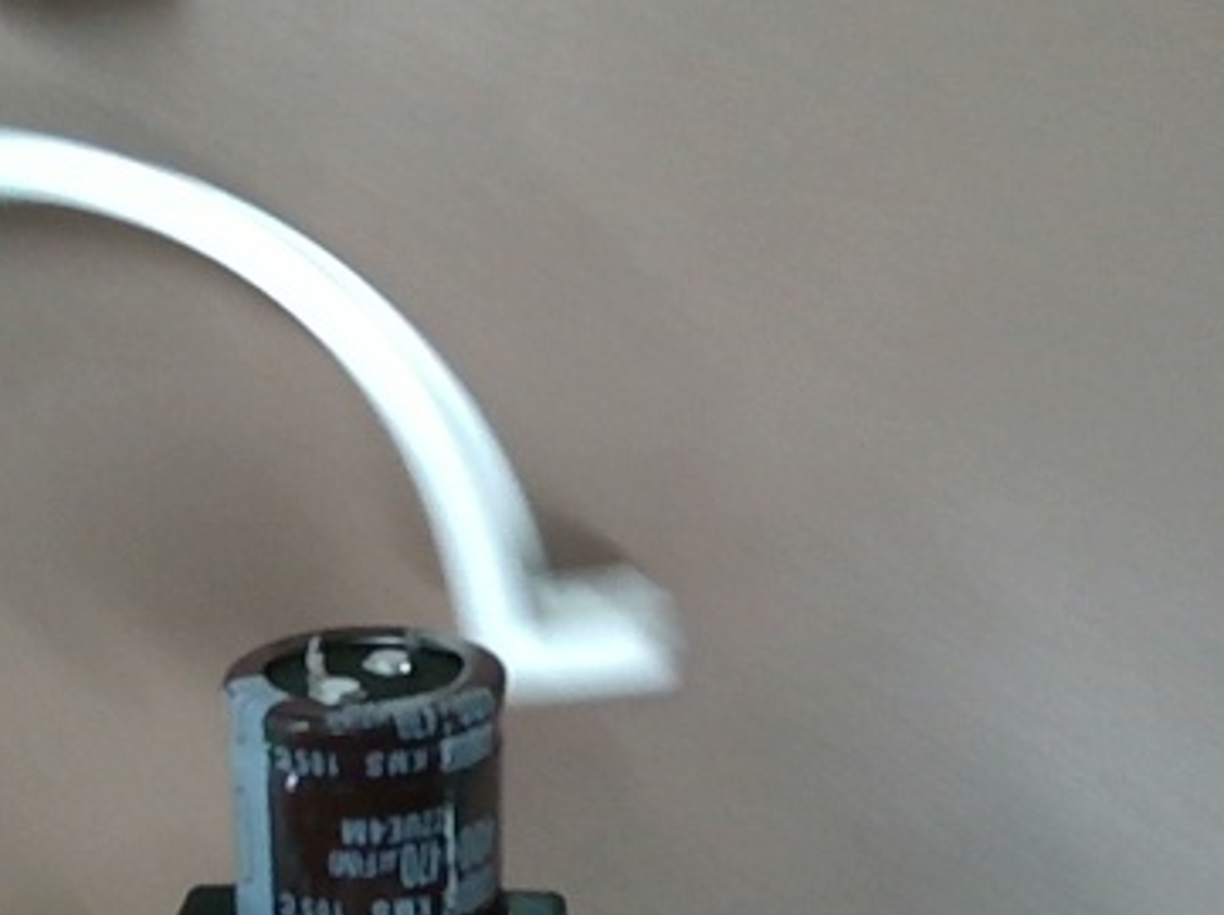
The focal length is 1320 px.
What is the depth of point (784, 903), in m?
0.218
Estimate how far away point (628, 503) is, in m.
0.206
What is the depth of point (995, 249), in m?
0.196
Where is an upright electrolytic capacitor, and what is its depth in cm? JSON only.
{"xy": [367, 869], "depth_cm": 12.8}
